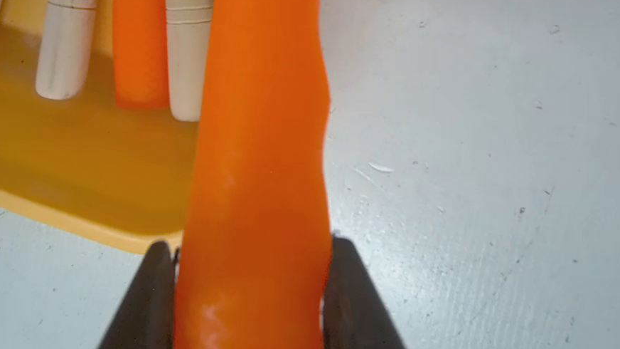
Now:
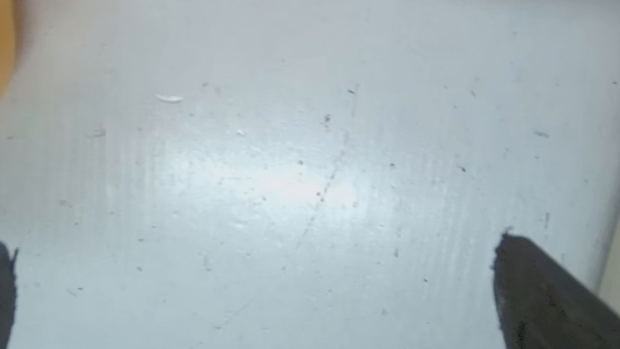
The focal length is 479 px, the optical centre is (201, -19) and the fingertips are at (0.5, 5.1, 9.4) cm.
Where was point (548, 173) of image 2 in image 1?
out of view
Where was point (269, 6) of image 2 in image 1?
[484, 107]
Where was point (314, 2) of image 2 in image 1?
[525, 113]
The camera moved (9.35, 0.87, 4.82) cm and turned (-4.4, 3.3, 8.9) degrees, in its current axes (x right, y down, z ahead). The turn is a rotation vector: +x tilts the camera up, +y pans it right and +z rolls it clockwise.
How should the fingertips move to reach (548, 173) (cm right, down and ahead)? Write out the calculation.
Match in image 1: out of view, so can't triangulate
Depth by eye ≈ 16.3 cm
Right of the camera ≈ 11.8 cm
Down from the camera ≈ 6.1 cm
From the fingertips = (right, down, depth) − fingertips = (11.8, 6.1, 16.3) − (0.5, 5.1, 9.4) = (11.3, 1.0, 6.9) cm
Between the fingers? no
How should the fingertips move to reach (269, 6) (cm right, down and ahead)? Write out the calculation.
Match in image 1: (484, 107)
Lens distortion: small
Corrected for the turn = (484, 107) rotated by (4.4, -3.3, -8.9) degrees = (457, 24)
Shift in x = 457 − 269 = 188 px
Pixels from centre = 457 − 201 = 256 px
Depth = (focal length × move right − pixels from centre × move ahead) ÷ shift = (479 × 9.35 − 256 × 4.82) ÷ 188 = (4478.65 − 1233.92) ÷ 188 = 3244.73 ÷ 188 = 17.3 cm
Right of the camera = (x − centre x) × depth ÷ focal length = (269 − 201) × 17.3 ÷ 479 = 2.5 cm
Down from the camera = (y − centre y) × depth ÷ focal length = (6 − (-19)) × 17.3 ÷ 479 = 0.9 cm
From the fingertips = (right, down, depth) − fingertips = (2.5, 0.9, 17.3) − (0.5, 5.1, 9.4) = (2.0, -4.2, 7.9) cm
Between the fingers? no
